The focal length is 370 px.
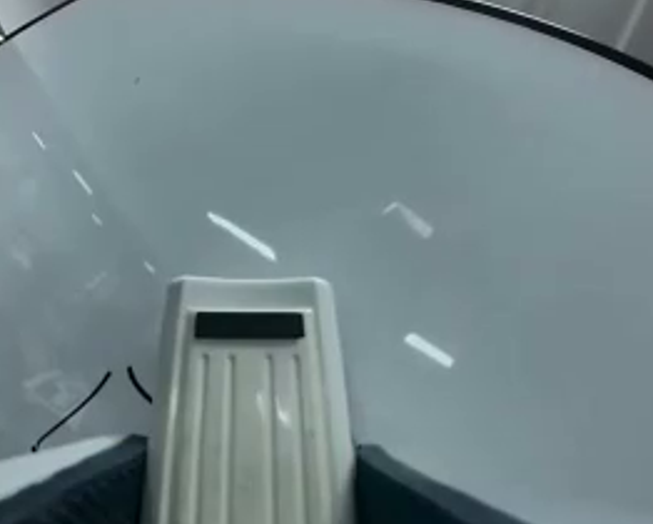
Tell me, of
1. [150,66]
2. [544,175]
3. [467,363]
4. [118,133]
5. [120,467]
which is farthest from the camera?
[150,66]

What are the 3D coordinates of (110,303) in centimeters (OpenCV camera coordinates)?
(-10.0, 2.0, 15.6)

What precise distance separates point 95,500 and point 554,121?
0.297 m

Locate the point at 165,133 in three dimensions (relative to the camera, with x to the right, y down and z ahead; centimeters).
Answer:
(-10.5, -8.6, 22.7)

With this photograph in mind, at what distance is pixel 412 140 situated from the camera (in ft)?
0.710

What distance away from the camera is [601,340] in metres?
0.148

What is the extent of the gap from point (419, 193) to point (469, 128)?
69mm

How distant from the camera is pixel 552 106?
240mm

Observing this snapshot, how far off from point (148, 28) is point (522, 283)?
422 millimetres

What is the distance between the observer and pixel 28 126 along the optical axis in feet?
0.812

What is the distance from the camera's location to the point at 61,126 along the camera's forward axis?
242 millimetres

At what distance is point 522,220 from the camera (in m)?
0.184

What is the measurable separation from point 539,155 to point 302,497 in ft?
0.714

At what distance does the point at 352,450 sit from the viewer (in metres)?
0.094

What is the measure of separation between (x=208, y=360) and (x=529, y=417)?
4.66 inches

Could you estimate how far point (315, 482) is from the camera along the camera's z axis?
0.085 meters

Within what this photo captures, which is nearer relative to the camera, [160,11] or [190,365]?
[190,365]

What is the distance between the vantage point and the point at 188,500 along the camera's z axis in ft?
0.252

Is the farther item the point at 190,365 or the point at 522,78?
the point at 522,78

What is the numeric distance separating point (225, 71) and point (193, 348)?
0.820 ft

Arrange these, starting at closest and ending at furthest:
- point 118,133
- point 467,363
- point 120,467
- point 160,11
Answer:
point 120,467
point 467,363
point 118,133
point 160,11

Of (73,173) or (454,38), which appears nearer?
(73,173)

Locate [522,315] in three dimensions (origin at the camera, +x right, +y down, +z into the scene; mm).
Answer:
(83, 22, 155)
